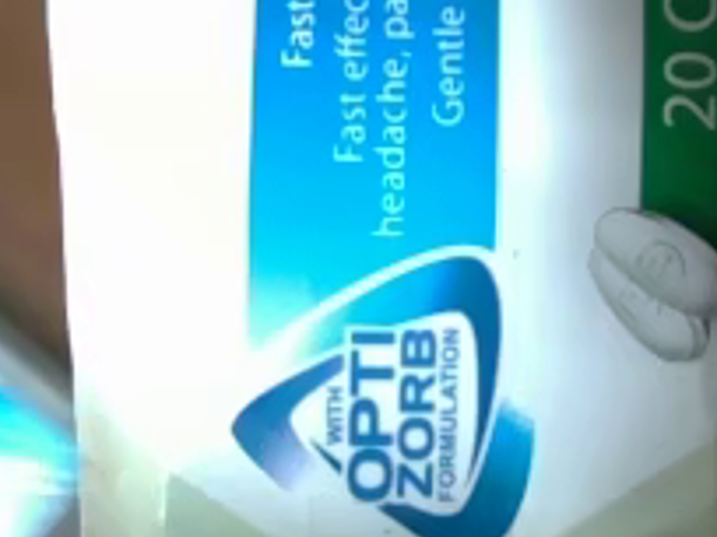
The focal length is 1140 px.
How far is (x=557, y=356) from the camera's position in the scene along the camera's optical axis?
7.0 centimetres

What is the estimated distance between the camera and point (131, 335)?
0.234 feet

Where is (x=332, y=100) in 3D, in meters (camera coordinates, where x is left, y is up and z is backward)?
(0.002, 0.010, -0.070)

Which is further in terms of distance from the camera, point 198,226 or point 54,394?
point 54,394

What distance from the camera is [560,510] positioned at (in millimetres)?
70

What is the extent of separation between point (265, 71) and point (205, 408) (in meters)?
0.021

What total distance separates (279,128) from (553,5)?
0.061ft

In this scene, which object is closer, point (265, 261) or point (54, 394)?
point (265, 261)

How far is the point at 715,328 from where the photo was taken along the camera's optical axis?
0.070 m

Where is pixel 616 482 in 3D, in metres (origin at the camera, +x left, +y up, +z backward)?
(-0.016, -0.013, -0.070)

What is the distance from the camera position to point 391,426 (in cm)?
7.0

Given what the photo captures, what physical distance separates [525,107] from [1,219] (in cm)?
28.6

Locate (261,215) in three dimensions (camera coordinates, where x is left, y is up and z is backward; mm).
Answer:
(6, 3, -70)

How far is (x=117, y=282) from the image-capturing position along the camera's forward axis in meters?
0.071

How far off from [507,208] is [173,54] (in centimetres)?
2.3

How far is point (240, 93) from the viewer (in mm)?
70

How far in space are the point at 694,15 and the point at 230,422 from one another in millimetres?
38

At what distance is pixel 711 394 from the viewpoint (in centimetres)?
7.1

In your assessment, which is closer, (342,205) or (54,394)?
(342,205)

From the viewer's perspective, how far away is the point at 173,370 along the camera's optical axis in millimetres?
71
